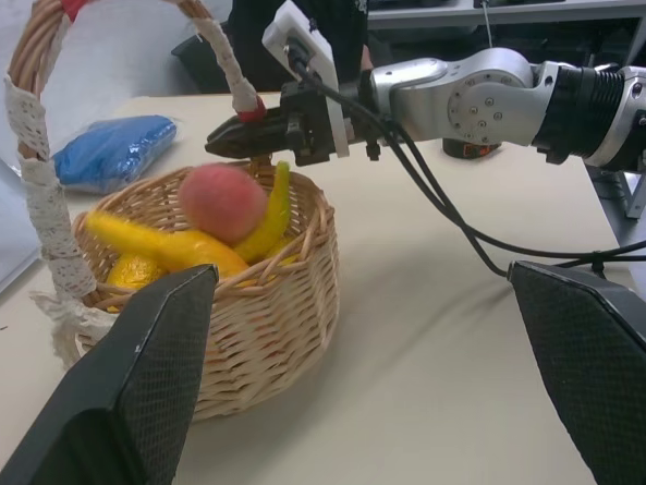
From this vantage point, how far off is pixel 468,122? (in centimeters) about 29.9 centimeters
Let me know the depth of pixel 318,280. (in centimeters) about 26.4 centimeters
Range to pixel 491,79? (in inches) about 11.0 inches
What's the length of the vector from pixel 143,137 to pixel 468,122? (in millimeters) about 467 millimeters
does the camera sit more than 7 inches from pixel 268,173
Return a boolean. true
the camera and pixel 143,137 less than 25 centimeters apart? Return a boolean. false
